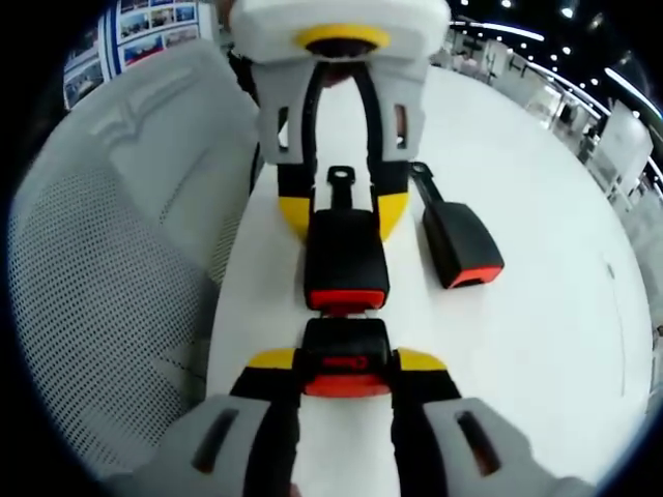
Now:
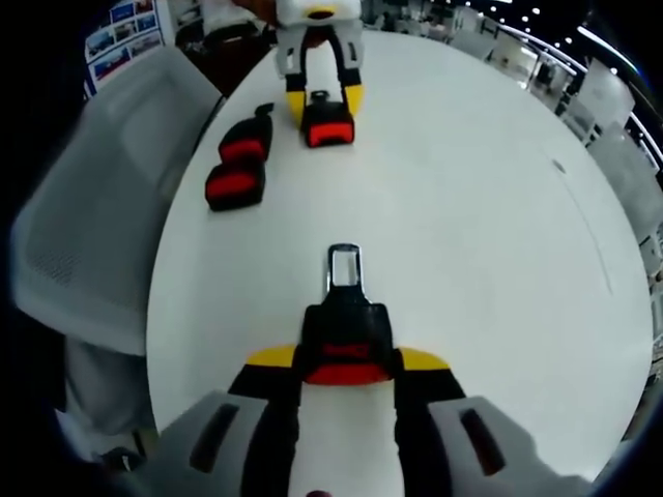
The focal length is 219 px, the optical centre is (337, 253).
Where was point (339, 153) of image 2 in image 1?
[466, 306]
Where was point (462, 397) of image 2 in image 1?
on the gripper
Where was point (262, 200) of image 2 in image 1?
hidden
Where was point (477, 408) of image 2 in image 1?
on the gripper
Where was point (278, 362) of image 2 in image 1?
on the gripper
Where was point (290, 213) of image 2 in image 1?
hidden
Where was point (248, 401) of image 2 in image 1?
on the gripper
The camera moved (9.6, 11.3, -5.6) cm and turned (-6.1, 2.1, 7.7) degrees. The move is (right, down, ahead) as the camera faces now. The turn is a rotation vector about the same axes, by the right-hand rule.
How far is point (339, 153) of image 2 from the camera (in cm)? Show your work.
In image 1: (466, 306)
Lens distortion: too large to triangulate
Estimated depth ≈ 20.6 cm
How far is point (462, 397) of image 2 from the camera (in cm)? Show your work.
In image 1: it moves with the camera, so can't triangulate
Estimated depth ≈ 5.6 cm
